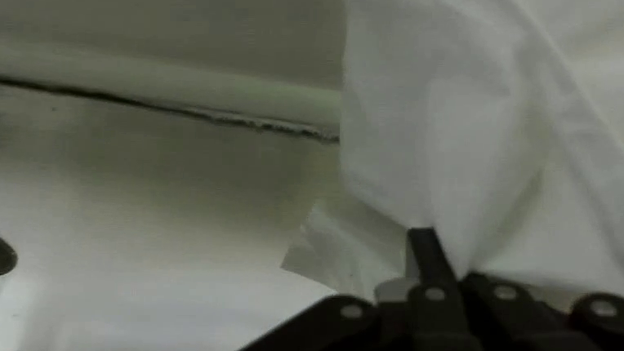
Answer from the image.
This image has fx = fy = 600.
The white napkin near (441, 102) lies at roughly 14.6 centimeters from the camera.
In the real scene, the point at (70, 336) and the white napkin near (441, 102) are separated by 43.9 centimeters, point to point.
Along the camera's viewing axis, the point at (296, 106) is 20.9 centimeters out.
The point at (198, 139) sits 22.7 centimeters from the camera.
